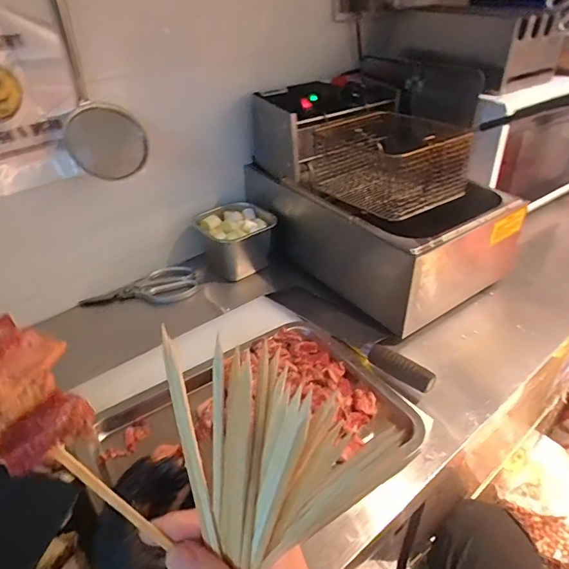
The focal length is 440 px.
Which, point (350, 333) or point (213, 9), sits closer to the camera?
point (350, 333)

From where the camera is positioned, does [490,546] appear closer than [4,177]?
No

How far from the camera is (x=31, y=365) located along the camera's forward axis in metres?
0.21

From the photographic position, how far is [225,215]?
0.83m

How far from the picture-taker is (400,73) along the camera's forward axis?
30.95 inches

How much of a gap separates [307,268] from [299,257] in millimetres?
25

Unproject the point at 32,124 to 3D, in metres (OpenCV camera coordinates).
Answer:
(-0.340, -0.216, 0.595)

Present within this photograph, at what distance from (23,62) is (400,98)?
605 millimetres

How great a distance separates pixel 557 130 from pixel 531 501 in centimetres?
76.4

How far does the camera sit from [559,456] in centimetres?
102.0

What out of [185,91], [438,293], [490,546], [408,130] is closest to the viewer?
[490,546]

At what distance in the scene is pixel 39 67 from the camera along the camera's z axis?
570 millimetres

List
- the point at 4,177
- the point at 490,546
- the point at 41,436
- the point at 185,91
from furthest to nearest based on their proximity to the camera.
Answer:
the point at 185,91, the point at 490,546, the point at 4,177, the point at 41,436

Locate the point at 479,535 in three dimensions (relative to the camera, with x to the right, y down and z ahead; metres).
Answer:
(0.295, 0.379, 0.667)

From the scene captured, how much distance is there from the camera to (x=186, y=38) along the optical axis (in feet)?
3.43

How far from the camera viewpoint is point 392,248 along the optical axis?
0.61 metres

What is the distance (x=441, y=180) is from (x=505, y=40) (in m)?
0.26

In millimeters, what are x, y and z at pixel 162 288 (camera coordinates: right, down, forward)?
(-215, 7, 777)

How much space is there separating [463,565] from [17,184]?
2.704ft

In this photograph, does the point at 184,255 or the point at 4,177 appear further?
the point at 184,255

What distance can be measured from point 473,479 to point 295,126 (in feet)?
2.64

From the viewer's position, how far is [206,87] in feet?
3.38

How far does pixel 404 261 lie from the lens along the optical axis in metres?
0.60
